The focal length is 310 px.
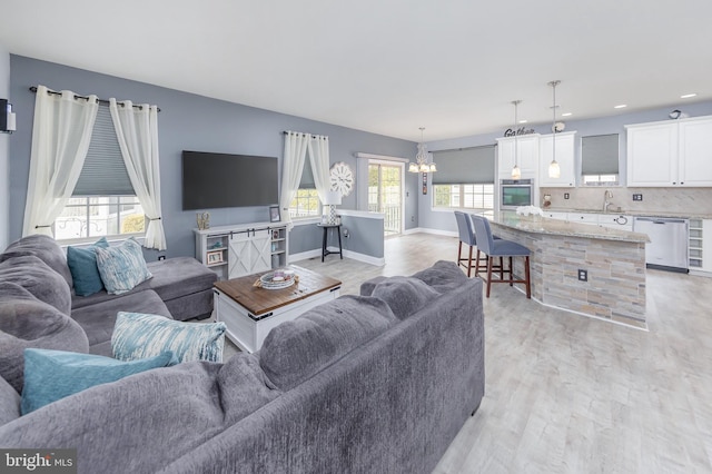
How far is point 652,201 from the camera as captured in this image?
541 centimetres

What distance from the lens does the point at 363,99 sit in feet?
15.2

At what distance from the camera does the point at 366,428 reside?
103 cm

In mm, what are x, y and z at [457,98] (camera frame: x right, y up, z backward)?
(1529, 2080, -4609)

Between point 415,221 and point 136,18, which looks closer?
point 136,18

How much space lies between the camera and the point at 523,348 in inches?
103

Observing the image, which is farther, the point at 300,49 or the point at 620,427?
the point at 300,49

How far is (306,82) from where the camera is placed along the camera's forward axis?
3.91 m

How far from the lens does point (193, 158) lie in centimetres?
432

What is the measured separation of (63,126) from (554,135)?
7.41m

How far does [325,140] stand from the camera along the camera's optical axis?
19.9ft

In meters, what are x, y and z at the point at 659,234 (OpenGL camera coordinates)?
(4.82, 0.04, -4.88)

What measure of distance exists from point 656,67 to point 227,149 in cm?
559

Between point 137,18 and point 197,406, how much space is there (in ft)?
10.2

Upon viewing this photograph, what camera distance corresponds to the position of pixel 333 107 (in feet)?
16.6

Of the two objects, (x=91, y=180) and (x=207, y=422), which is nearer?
(x=207, y=422)

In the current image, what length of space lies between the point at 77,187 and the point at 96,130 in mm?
696

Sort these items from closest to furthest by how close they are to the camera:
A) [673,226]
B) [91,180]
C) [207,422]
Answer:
[207,422]
[91,180]
[673,226]

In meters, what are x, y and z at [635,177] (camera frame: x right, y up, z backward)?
(4.82, 1.03, -5.29)

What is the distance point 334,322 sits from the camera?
3.43ft

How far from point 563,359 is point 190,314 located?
338cm

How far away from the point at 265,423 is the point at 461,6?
289 centimetres

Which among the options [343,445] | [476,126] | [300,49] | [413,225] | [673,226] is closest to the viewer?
[343,445]
